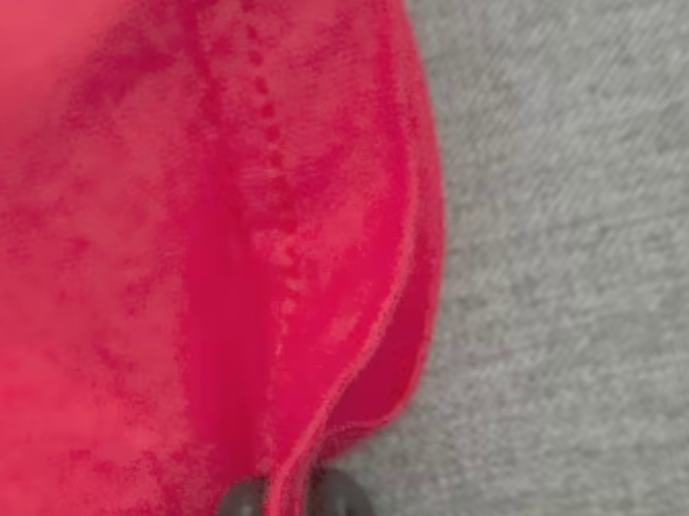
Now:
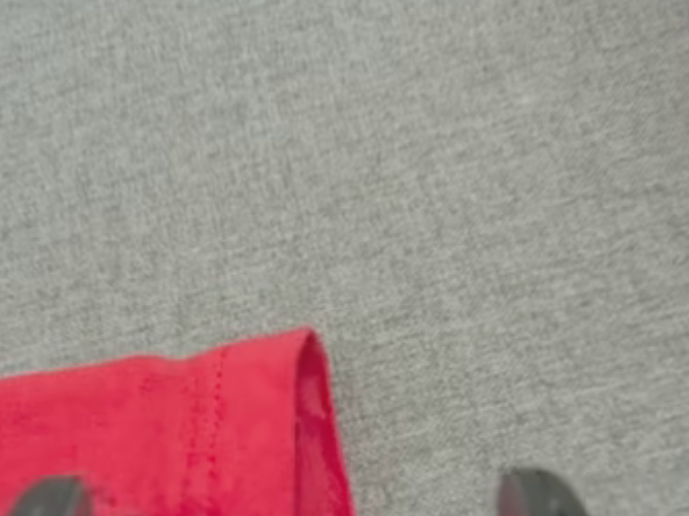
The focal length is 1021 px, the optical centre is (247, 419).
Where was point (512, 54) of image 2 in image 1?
out of view
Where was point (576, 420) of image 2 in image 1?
out of view
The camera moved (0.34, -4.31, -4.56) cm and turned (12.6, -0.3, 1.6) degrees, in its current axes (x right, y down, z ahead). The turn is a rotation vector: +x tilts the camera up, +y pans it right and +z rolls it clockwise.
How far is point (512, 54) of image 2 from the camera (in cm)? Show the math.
In image 1: out of view, so can't triangulate
Depth by eye ≈ 20.2 cm
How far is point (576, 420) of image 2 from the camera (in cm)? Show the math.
In image 1: out of view, so can't triangulate
Depth by eye ≈ 16.3 cm
